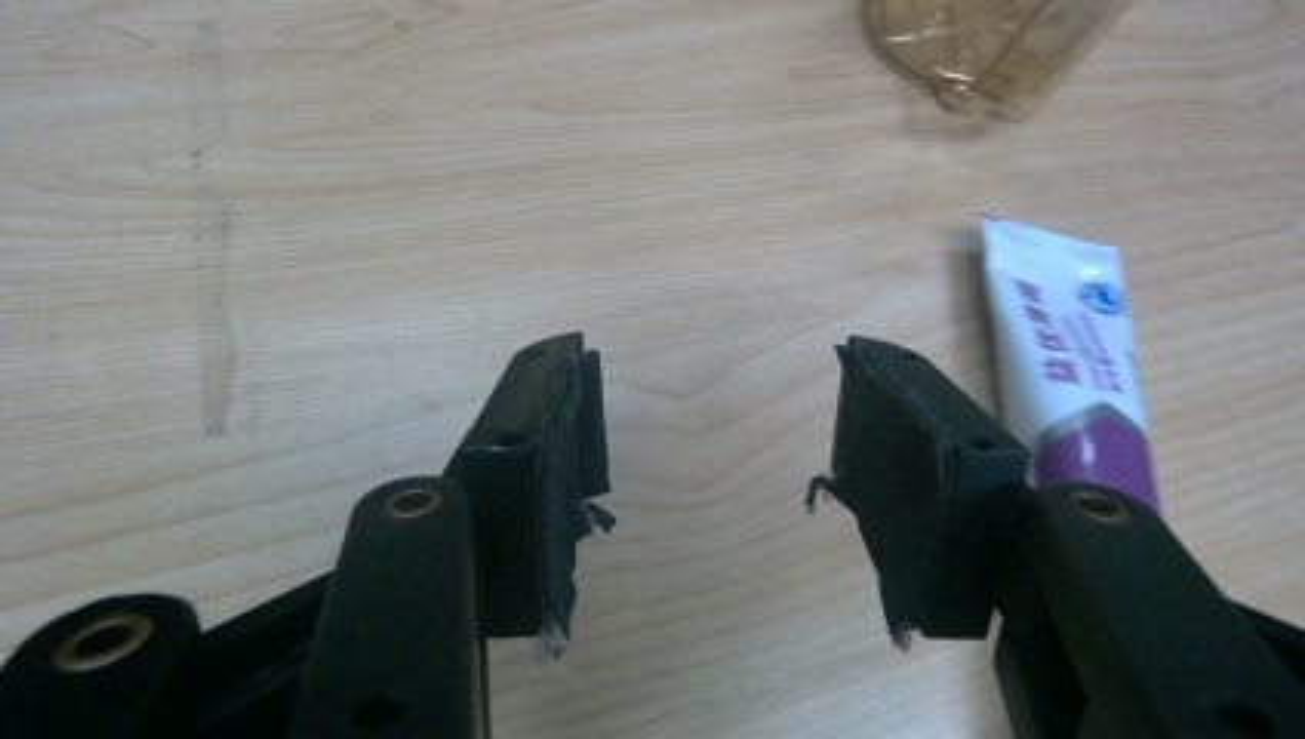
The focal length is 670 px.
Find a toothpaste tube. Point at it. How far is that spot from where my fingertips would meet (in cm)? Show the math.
Where the fingertips would meet: pixel (713, 408), depth ≈ 11.2 cm
Toothpaste tube: pixel (1063, 327), depth ≈ 18.0 cm
Forward = object depth − fingertip depth = 18.0 − 11.2 = 6.8 cm
Right of the fingertips ≈ 10.2 cm
Down from the fingertips ≈ -1.8 cm
Straight-line distance = √(forward² + right² + down²) = √(6.8² + 10.2² + (-1.8)²) = 12.4 cm
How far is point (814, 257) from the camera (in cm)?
20.1
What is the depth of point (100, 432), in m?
0.164
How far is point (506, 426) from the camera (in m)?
0.078
